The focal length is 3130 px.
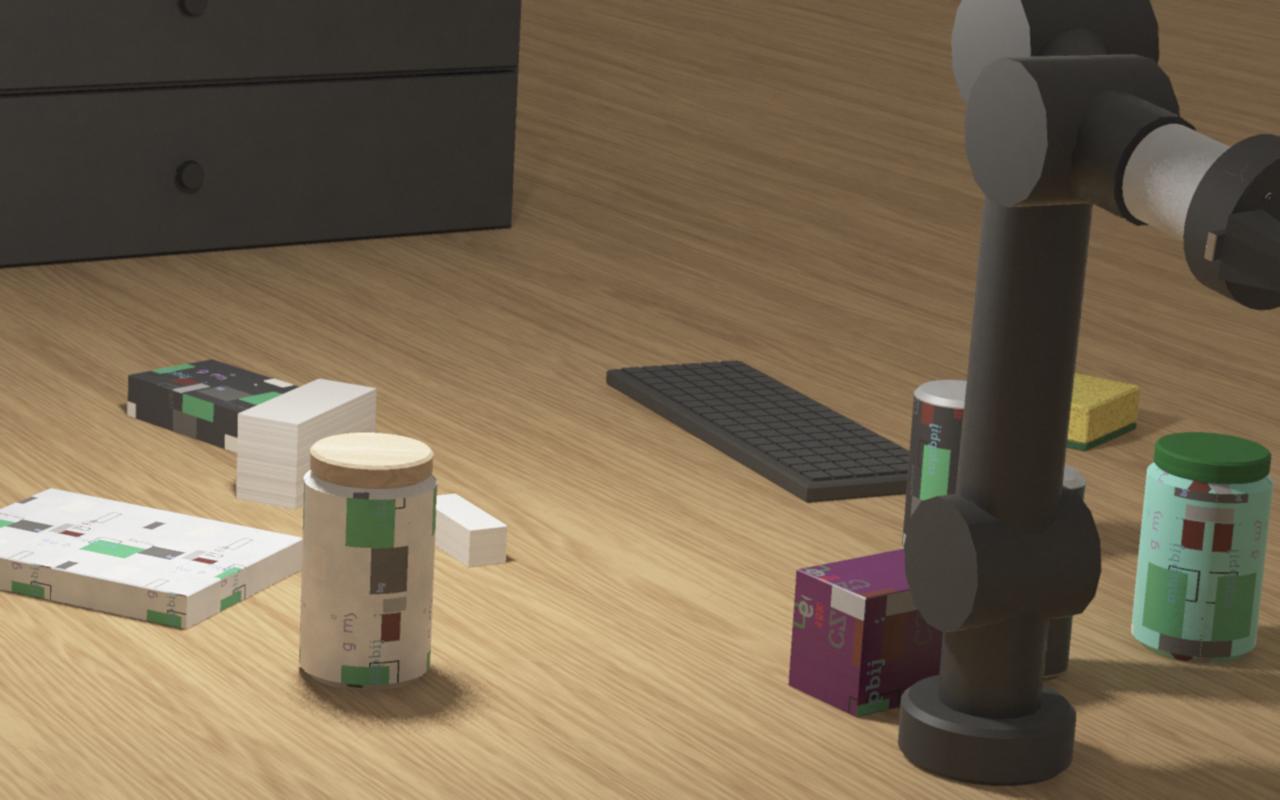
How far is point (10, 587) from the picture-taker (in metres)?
2.06

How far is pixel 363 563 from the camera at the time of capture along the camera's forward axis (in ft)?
6.22

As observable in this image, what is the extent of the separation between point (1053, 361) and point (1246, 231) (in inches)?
10.57

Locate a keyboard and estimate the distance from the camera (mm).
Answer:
(770, 429), 2501 mm

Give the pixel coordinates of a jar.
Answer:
[368, 561]

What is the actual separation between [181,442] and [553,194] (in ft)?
3.59

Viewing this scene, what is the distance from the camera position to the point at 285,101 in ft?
10.10

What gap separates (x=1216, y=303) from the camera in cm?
311.3

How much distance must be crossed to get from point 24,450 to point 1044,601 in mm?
907

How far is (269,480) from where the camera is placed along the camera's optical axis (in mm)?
2281

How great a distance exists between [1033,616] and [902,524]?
0.50 metres

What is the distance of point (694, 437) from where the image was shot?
2.53 metres

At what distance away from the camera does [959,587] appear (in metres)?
1.81

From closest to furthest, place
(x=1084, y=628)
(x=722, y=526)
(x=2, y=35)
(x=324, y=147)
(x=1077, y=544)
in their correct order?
(x=1077, y=544) → (x=1084, y=628) → (x=722, y=526) → (x=2, y=35) → (x=324, y=147)

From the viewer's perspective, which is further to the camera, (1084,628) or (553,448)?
(553,448)

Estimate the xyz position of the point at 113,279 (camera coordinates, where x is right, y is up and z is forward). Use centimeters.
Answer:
(-49.6, 11.4, 295.0)

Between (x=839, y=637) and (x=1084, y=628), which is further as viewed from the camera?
(x=1084, y=628)

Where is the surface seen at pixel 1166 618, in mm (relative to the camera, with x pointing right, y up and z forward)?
(346, -144, 2056)

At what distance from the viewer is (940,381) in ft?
7.39
